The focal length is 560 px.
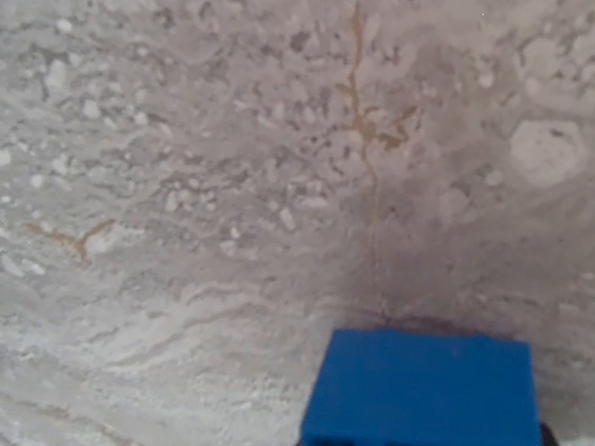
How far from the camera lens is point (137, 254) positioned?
0.116 metres

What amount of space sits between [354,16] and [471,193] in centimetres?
3.0

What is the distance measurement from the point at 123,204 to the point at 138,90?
22 mm

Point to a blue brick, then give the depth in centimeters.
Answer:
(421,386), 8.8 centimeters

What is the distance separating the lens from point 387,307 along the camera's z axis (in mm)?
98

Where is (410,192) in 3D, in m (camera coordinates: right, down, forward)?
(0.018, -0.005, 0.086)

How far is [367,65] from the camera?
0.080 metres

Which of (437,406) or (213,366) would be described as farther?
(213,366)

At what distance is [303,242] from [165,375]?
0.048 meters

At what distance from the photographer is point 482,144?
7.8cm

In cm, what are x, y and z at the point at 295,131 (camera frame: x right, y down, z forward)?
(0.0, -1.4, 9.0)

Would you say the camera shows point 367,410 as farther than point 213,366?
No

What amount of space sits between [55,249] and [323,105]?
66mm

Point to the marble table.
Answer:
(483, 42)

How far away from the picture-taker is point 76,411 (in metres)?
0.147

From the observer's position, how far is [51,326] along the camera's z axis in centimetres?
13.6

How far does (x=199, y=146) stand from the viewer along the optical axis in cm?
9.9

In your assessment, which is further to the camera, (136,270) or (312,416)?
(136,270)

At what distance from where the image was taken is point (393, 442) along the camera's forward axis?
8.1 centimetres
